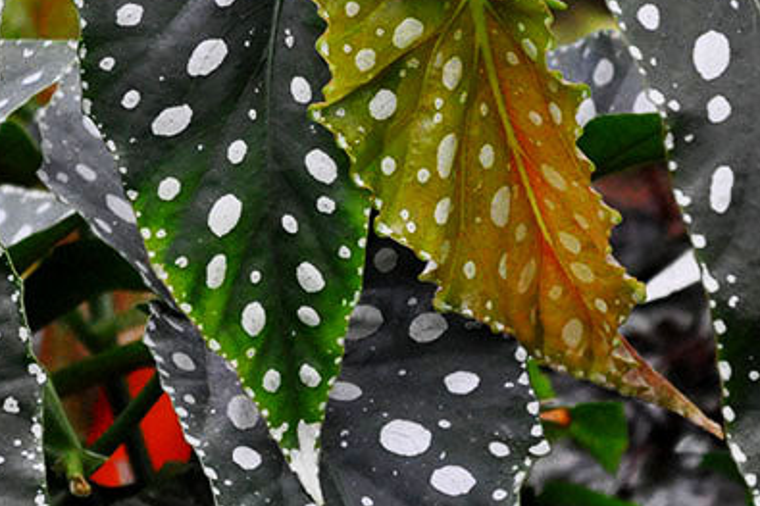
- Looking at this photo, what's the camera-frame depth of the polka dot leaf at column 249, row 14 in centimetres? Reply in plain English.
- It's roughly 41.9 centimetres from the lens.
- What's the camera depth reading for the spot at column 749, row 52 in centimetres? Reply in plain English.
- Roughly 40.5 centimetres from the viewpoint.
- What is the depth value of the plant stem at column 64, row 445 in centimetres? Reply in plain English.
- The depth is 44.8 centimetres.
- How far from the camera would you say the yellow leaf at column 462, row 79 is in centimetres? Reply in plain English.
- The camera is 42.0 centimetres from the yellow leaf at column 462, row 79.
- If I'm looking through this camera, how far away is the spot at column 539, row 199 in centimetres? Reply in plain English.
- Roughly 42.1 centimetres from the viewpoint.
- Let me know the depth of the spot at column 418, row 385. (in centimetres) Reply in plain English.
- It's roughly 43.9 centimetres from the lens.
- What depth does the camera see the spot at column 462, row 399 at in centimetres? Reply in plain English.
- It's roughly 43.4 centimetres from the lens.
